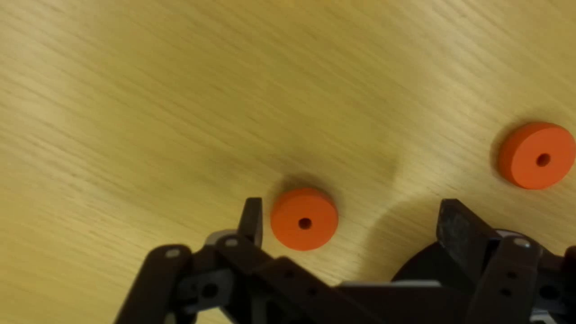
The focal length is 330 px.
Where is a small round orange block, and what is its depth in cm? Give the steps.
Position in the image: (537, 155)
Opposite edges: (537, 122), (537, 189)
Span in the image = 189 - 122 = 67 px
Real span ~ 3.6 cm
Distance from the camera = focal length * real span / span in the image = 330 * 3.6 / 67 = 17.7 cm
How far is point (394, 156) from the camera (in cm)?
17.6
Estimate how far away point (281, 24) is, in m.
0.149
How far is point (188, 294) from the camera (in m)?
0.109
